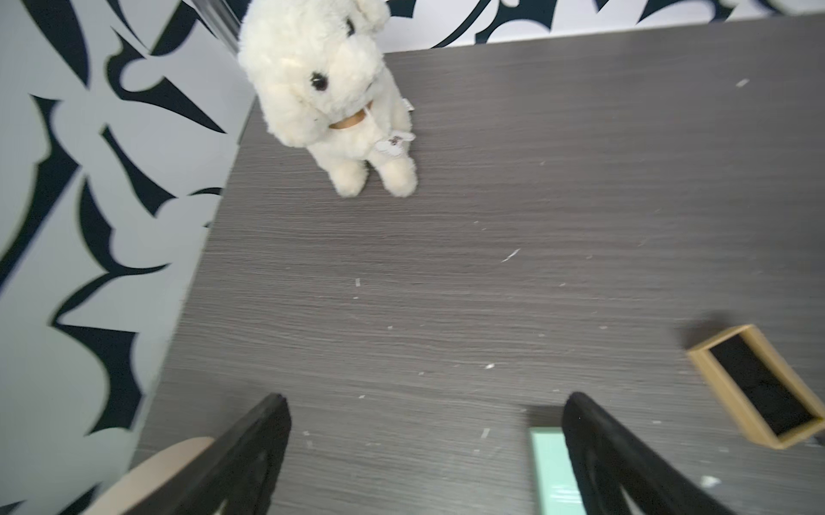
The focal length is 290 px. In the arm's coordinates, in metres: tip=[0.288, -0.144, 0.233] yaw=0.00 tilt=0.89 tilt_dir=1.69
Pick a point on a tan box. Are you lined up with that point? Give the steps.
Tan box: at (728, 371)
Going straight down, the gripper lands at: (453, 390)
Offset right in the picture ≈ 0.238 m
Offset up in the picture ≈ 0.014 m
Picture right, in the arm's axes = (cos(yaw), sin(yaw)) = (cos(0.00), sin(0.00)) = (1.000, 0.000)
Picture up, in the arm's axes = (-sin(yaw), cos(yaw)) = (0.000, 1.000)
Move = offset right * picture right + offset up * picture up = 0.238 * (1.000, 0.000) + 0.014 * (0.000, 1.000) = (0.238, 0.014) m
Goal = tip + move = (0.288, -0.144) + (0.238, 0.014) = (0.526, -0.130) m
Distance to move = sqrt(0.238^2 + 0.014^2) = 0.238 m
Lined up (within 0.02 m)? 0.238 >= 0.02, so no
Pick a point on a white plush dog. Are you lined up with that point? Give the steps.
White plush dog: at (310, 58)
Going straight down, the gripper lands at: (453, 390)
Offset right in the picture ≈ -0.092 m
Offset up in the picture ≈ 0.229 m
Picture right, in the arm's axes = (cos(yaw), sin(yaw)) = (cos(0.00), sin(0.00)) = (1.000, 0.000)
Picture up, in the arm's axes = (-sin(yaw), cos(yaw)) = (0.000, 1.000)
Move = offset right * picture right + offset up * picture up = -0.092 * (1.000, 0.000) + 0.229 * (0.000, 1.000) = (-0.092, 0.229) m
Goal = tip + move = (0.288, -0.144) + (-0.092, 0.229) = (0.196, 0.085) m
Distance to move = sqrt((-0.092)^2 + 0.229^2) = 0.247 m
Lined up (within 0.02 m)? 0.247 >= 0.02, so no
